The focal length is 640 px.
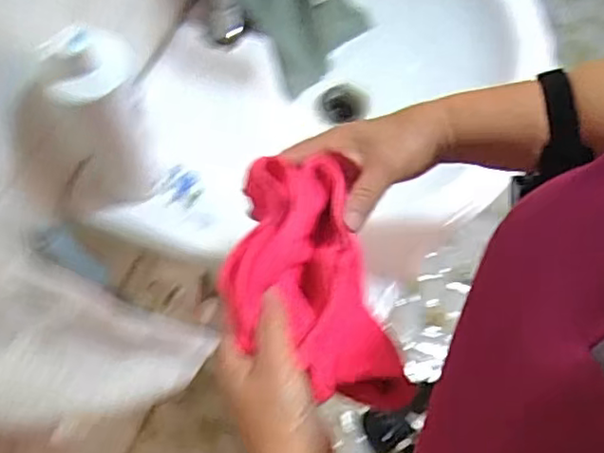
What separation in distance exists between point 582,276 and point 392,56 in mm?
678

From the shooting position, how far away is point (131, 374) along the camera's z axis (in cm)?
38.2

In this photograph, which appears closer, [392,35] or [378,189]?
[378,189]

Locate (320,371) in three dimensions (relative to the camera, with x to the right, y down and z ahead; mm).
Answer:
(12, 94, 422)

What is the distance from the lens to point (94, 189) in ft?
2.08

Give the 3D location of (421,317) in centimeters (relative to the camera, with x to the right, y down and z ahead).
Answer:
(26.0, 19.8, 140.2)

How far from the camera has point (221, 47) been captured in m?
0.73

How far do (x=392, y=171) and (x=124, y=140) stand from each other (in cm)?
28.7

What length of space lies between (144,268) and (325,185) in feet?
1.54

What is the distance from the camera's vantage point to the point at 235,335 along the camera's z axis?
0.43 metres

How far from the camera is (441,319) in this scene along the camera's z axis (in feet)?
4.59

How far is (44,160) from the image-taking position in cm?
59.8

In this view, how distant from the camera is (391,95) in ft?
3.09

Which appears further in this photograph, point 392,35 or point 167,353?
point 392,35

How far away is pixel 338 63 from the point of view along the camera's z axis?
890mm

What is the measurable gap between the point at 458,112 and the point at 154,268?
1.741 feet

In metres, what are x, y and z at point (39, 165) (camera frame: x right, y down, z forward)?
(-0.245, -0.057, 0.602)

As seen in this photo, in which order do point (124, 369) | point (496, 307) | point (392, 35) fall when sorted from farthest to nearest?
point (392, 35) → point (124, 369) → point (496, 307)

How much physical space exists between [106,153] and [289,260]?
9.89 inches

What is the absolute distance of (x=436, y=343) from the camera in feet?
4.59

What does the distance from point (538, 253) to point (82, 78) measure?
358 mm

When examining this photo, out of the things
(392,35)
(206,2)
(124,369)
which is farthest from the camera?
(392,35)

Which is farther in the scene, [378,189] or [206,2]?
[206,2]
